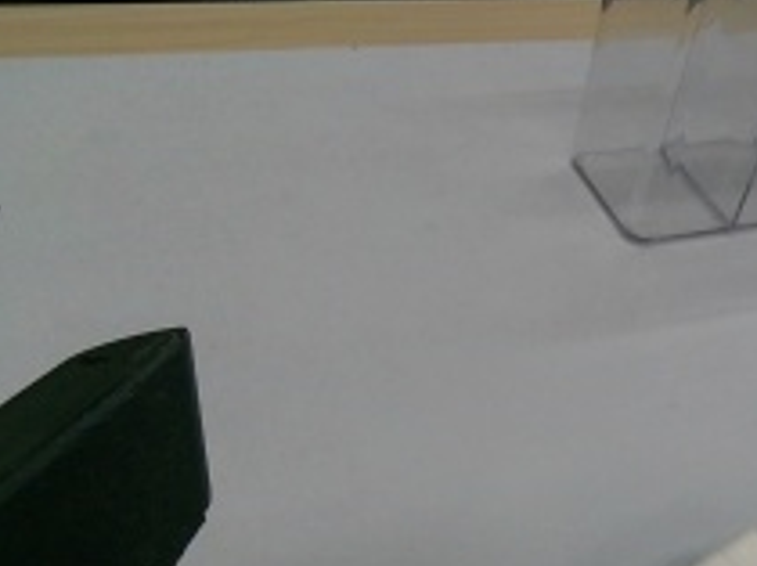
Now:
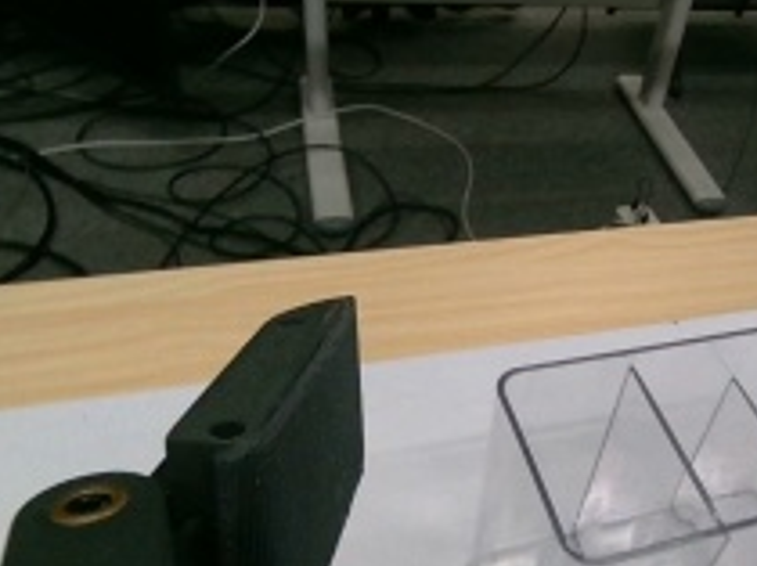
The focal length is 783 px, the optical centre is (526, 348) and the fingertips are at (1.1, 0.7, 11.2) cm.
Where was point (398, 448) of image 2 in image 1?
[485, 94]
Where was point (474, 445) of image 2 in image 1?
[561, 95]
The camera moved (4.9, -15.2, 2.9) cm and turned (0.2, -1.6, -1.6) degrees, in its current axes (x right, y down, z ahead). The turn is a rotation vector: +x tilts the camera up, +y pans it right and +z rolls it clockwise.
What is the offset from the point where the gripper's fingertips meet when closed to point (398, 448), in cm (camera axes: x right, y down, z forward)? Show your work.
In image 1: (485, 94)
Lens distortion: small
Without the rotation = (485, 94) rotated by (-0.2, 1.6, 1.6) degrees = (514, 97)
Shift in y = 97 - 448 = -351 px
Pixels from centre = 97 - 348 = -251 px
Depth = (focal length * move down - pixels from centre * move ahead) / shift = (783 * (-15.2) - (-251) * 2.9) / (-351) = (-11901.6 - (-727.9)) / (-351) = -11173.7 / (-351) = 31.8 cm
Right of the camera = (x - centre x) * depth / focal length = (398 - 526) * 31.8 / 783 = -5.2 cm
Down from the camera = (y - centre y) * depth / focal length = (448 - 348) * 31.8 / 783 = 4.1 cm
From the fingertips = (right, down, depth) - fingertips = (-5.2, 4.1, 31.8) - (1.1, 0.7, 11.2) = (-6.3, 3.4, 20.6) cm
Between the fingers? no
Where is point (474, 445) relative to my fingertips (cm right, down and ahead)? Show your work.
In image 1: (561, 95)
Lens distortion: small
Without the rotation = (561, 95) rotated by (-0.2, 1.6, 1.6) degrees = (590, 99)
Shift in y = 99 - 445 = -346 px
Pixels from centre = 99 - 348 = -249 px
Depth = (focal length * move down - pixels from centre * move ahead) / shift = (783 * (-15.2) - (-249) * 2.9) / (-346) = (-11901.6 - (-722.1)) / (-346) = -11179.5 / (-346) = 32.3 cm
Right of the camera = (x - centre x) * depth / focal length = (474 - 526) * 32.3 / 783 = -2.1 cm
Down from the camera = (y - centre y) * depth / focal length = (445 - 348) * 32.3 / 783 = 4.0 cm
From the fingertips = (right, down, depth) - fingertips = (-2.1, 4.0, 32.3) - (1.1, 0.7, 11.2) = (-3.2, 3.3, 21.1) cm
Between the fingers? no
